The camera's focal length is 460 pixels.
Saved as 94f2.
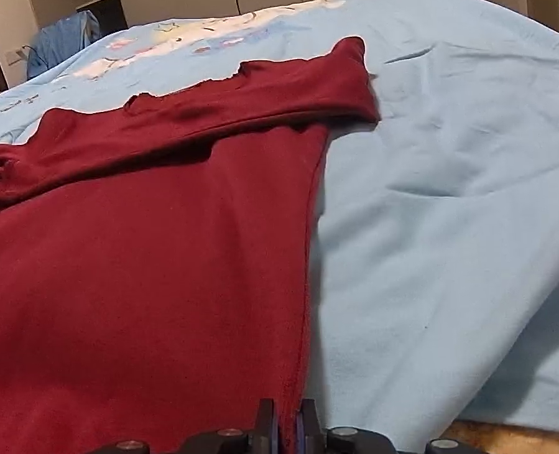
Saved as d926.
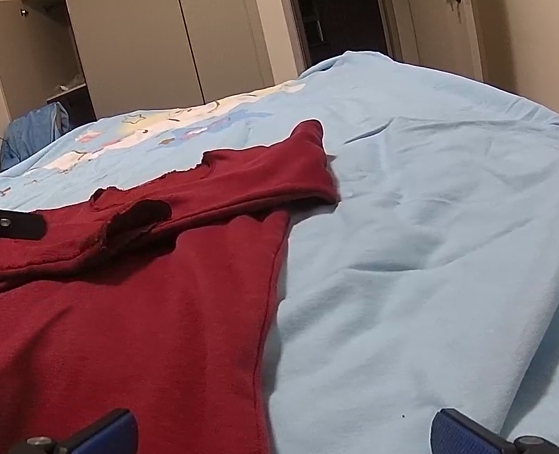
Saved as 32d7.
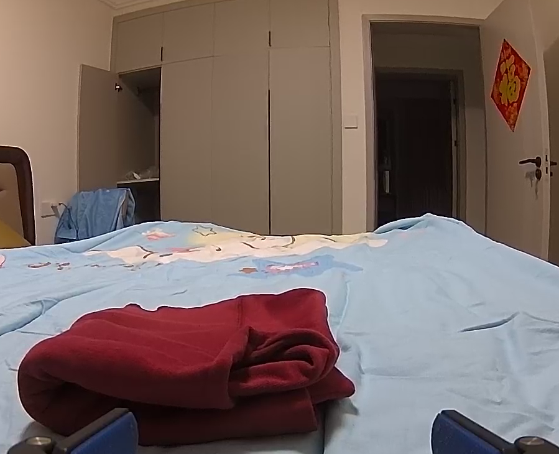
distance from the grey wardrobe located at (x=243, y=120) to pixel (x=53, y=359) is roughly 300.6 cm
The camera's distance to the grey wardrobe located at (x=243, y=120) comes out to 315.4 cm.
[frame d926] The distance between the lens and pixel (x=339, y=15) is 419.2 cm.
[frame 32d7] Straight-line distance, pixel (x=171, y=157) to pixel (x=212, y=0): 125.9 cm.
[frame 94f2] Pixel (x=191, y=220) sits 27.0 cm from the camera.
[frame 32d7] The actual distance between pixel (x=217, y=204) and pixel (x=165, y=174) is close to 46.0 cm.
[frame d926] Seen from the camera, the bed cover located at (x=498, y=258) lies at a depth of 23.1 cm.
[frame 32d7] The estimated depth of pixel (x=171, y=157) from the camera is 326.6 cm.
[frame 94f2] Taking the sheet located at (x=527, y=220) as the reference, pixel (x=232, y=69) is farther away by 45.9 cm.
